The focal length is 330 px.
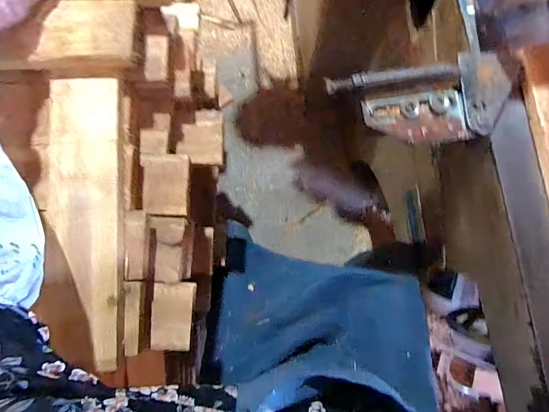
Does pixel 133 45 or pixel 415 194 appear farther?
pixel 415 194

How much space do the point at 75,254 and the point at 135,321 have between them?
10.3 cm

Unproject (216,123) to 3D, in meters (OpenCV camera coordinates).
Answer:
(-0.087, -0.124, 0.499)

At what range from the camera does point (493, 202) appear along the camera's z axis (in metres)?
0.488

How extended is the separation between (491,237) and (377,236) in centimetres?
79.6

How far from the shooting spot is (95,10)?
0.398 meters

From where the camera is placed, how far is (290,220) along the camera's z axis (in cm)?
131.9

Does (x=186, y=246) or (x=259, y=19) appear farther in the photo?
(x=259, y=19)

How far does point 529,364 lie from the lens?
44.5 centimetres

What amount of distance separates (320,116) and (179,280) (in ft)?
3.435

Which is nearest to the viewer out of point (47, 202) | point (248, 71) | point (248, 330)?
point (47, 202)

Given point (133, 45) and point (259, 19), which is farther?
point (259, 19)

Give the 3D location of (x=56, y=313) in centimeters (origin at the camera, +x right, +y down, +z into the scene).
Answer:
(-24.2, 11.9, 36.9)

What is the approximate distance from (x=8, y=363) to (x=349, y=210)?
3.976 ft

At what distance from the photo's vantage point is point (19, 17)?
14.50 inches

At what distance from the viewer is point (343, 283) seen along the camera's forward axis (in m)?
0.716

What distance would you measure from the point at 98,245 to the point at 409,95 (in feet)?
1.510

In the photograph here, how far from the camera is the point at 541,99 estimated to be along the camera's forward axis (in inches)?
18.81

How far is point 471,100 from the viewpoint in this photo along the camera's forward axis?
0.475 m

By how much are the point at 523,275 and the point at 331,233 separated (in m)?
0.861

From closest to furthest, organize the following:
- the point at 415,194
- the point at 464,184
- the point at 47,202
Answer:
the point at 47,202
the point at 464,184
the point at 415,194

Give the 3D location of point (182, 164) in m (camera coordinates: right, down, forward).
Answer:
(-0.126, -0.056, 0.456)

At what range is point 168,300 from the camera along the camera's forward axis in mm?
425
